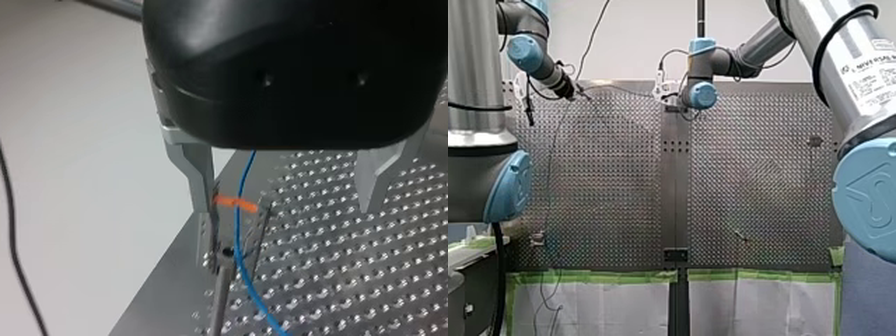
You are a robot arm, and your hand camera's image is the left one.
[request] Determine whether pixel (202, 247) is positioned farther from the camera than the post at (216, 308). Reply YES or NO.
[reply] NO
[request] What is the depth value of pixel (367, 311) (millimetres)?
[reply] Somewhere near 333 mm.
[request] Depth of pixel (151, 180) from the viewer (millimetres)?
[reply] Looks like 425 mm.
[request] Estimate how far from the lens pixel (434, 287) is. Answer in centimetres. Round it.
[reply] Pixel (434, 287) sits about 36 cm away.
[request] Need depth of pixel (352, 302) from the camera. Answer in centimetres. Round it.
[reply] 34 cm from the camera.
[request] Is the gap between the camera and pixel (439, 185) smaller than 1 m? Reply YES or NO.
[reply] YES
